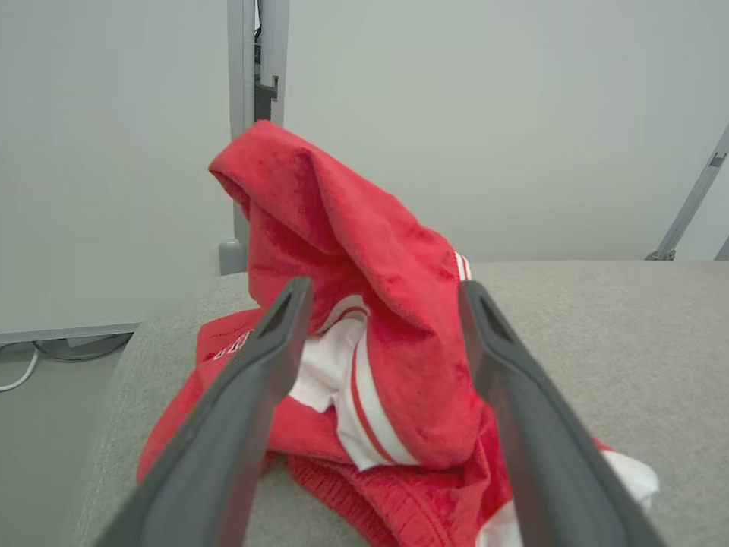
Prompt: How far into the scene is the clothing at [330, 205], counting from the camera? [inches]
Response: 6.1

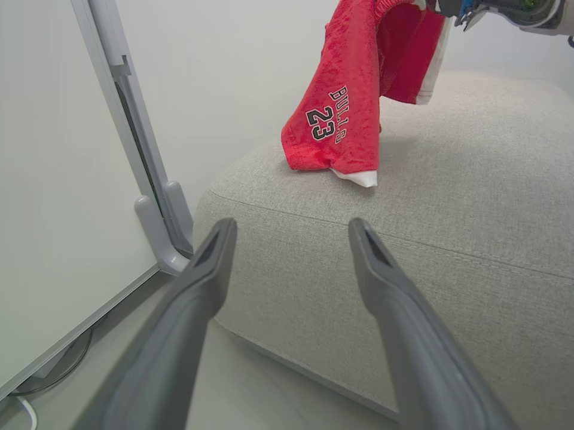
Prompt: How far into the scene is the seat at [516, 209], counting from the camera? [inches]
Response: 9.5

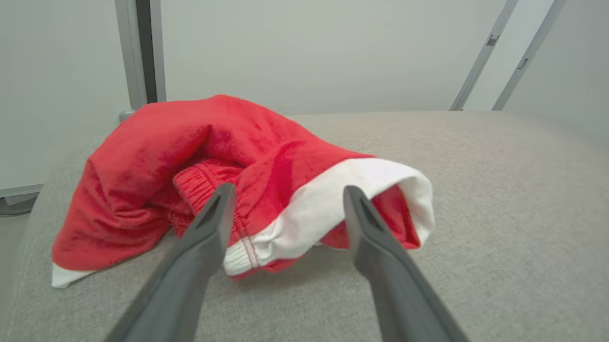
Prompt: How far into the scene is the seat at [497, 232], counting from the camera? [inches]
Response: 9.3

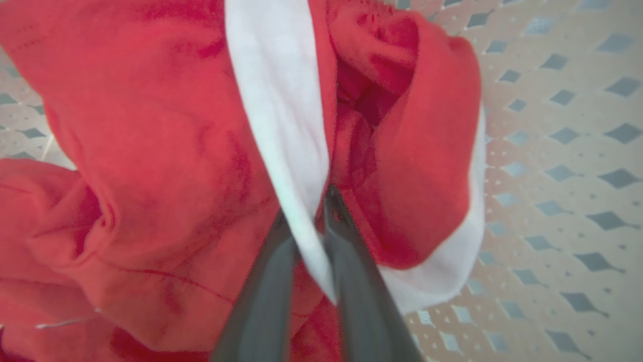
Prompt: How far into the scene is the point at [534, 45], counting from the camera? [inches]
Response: 2.9

